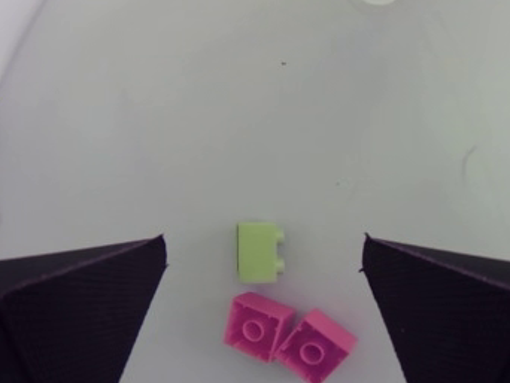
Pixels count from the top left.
Query: Please check if the yellow-green brick's width goes beyond 0.92 cm.
A. Yes
B. No
Result: A
Query: what length is the yellow-green brick
A. 15 cm
B. 5 cm
C. 9 cm
D. 3 cm
Result: D
Query: At what distance from the camera does the yellow-green brick appear?
A. 16 cm
B. 26 cm
Result: A
